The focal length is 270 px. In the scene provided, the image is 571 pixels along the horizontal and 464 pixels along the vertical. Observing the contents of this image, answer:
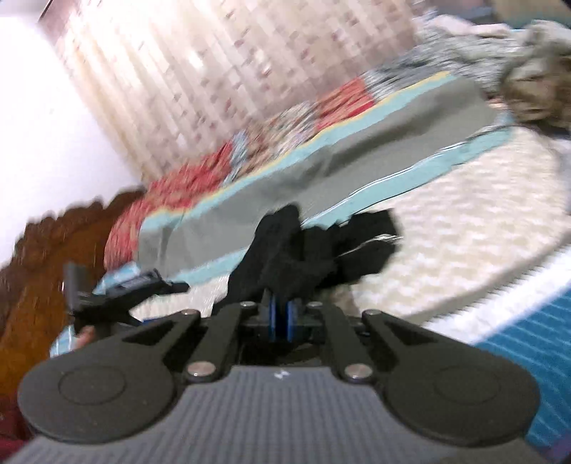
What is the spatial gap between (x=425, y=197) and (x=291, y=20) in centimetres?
116.0

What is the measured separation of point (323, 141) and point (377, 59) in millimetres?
758

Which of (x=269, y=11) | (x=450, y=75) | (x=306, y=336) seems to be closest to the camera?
(x=306, y=336)

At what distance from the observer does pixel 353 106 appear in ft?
2.53

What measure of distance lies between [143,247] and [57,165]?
0.89 meters

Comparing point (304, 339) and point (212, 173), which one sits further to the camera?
point (212, 173)

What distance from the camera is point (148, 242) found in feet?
3.27

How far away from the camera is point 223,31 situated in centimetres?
105.2

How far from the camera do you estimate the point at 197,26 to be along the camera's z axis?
1.04 m

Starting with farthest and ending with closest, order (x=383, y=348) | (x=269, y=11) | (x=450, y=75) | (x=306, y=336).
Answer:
1. (x=269, y=11)
2. (x=450, y=75)
3. (x=306, y=336)
4. (x=383, y=348)

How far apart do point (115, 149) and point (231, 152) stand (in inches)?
37.89

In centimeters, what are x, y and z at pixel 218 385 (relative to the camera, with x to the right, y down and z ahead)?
(-1.4, 3.4, 5.1)

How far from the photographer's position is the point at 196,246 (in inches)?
34.71

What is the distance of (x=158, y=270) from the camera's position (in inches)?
37.39

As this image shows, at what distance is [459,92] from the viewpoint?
45.5 cm

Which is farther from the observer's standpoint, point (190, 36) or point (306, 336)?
point (190, 36)

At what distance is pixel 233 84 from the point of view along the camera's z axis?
3.984 ft

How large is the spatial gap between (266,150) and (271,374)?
1042mm

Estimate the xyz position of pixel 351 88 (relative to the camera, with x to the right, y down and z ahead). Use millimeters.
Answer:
(282, -581, 945)

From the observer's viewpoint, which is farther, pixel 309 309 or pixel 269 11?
pixel 269 11

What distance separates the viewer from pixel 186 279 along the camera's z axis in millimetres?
782

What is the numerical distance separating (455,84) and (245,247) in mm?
691

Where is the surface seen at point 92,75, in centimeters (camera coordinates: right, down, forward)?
(-130.1, -107.4, 124.5)
